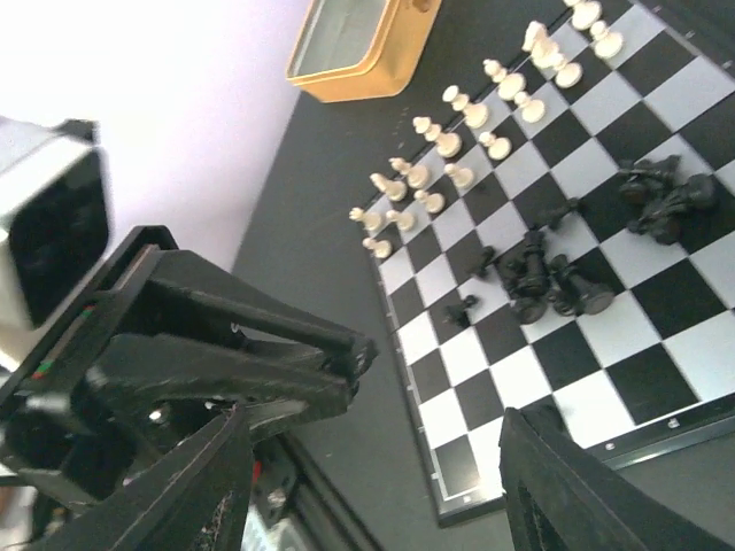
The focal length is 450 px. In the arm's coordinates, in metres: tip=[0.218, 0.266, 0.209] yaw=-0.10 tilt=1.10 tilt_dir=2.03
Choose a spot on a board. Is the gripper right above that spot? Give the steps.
Board: at (636, 375)
Where the gripper would land: (656, 452)
Gap right in the picture ≈ -0.001 m
Gap up in the picture ≈ 0.036 m
Picture right, in the arm's axes = (cos(yaw), sin(yaw)) = (cos(-0.10), sin(-0.10)) = (0.995, -0.100)
Picture up, in the arm's axes = (-sin(yaw), cos(yaw)) = (0.100, 0.995)
Move = gap right * picture right + gap up * picture up = -0.001 * (0.995, -0.100) + 0.036 * (0.100, 0.995) = (0.003, 0.036) m
New position = tip + move = (0.218, 0.266) + (0.003, 0.036) = (0.221, 0.302) m
Length of the move = sqrt(0.003^2 + 0.036^2) = 0.036 m
Lined up (within 0.02 m)? 0.036 >= 0.02, so no
